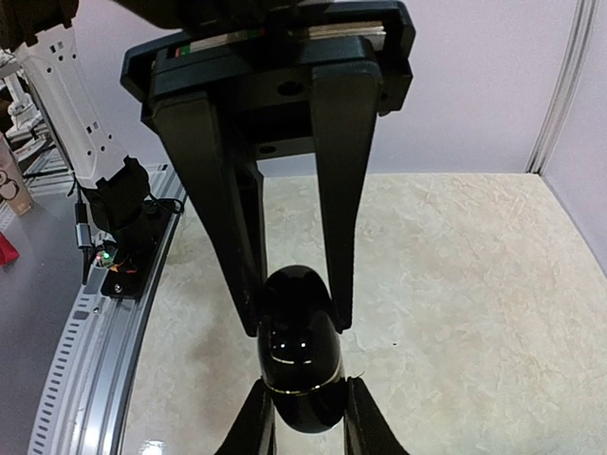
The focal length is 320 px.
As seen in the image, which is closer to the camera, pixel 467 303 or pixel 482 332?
pixel 482 332

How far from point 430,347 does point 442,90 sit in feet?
1.390

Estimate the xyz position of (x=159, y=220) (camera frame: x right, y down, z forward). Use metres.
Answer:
(-0.237, -0.009, 0.494)

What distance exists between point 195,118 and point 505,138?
2.180 feet

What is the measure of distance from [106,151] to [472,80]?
580 millimetres

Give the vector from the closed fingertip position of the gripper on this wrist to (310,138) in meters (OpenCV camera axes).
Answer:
(0.001, -0.089, 0.038)

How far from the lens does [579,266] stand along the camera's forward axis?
0.389m

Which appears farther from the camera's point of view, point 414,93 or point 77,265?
point 414,93

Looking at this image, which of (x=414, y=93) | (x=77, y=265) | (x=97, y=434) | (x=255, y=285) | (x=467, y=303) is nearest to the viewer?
(x=255, y=285)

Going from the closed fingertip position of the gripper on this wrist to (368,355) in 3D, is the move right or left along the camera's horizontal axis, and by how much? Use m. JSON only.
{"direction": "right", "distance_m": 0.069}

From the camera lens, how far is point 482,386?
29.4 centimetres

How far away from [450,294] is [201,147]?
38.4 cm

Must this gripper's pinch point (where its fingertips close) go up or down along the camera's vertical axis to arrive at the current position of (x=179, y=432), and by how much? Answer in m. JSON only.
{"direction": "down", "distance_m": 0.166}

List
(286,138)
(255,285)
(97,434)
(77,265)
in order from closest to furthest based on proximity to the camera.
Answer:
1. (255,285)
2. (286,138)
3. (97,434)
4. (77,265)

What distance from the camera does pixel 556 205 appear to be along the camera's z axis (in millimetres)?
490

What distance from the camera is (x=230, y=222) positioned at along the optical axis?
92 millimetres

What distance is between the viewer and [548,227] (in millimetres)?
453

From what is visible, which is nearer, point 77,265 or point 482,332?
point 482,332

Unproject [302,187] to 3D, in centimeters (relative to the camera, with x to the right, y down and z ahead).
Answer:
(-0.5, -6.6, 54.8)

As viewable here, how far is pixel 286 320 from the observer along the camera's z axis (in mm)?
86

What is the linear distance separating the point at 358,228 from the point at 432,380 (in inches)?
9.46

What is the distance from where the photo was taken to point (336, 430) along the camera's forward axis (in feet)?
0.916

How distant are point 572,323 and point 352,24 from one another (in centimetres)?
47.1

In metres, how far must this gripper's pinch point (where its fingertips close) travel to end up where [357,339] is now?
0.276

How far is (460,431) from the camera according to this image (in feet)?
0.861

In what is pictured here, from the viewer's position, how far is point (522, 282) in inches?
15.09

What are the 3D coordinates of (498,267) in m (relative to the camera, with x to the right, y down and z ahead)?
(0.278, 0.060, 0.406)
